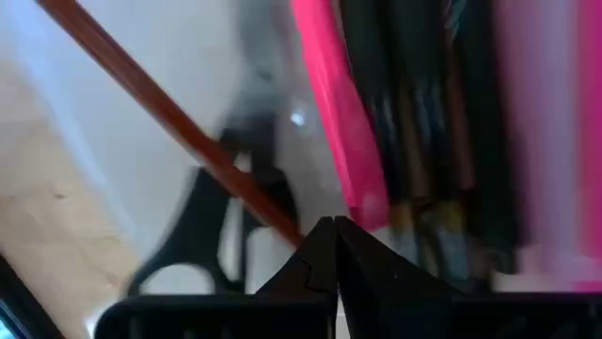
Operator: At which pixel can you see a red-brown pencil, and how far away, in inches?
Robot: (x=281, y=218), 5.1 inches
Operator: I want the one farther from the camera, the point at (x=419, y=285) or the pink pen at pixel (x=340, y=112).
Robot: The pink pen at pixel (x=340, y=112)
